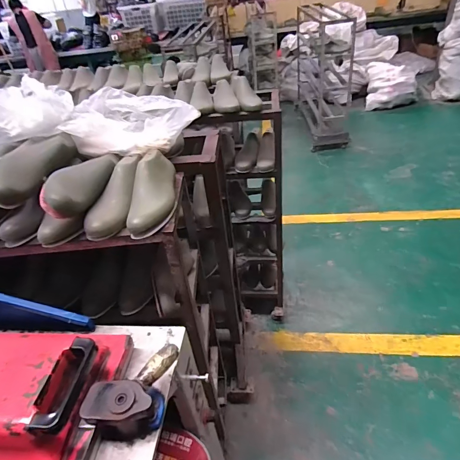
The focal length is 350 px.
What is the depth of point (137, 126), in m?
0.823
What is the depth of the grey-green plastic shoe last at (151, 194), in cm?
75.4
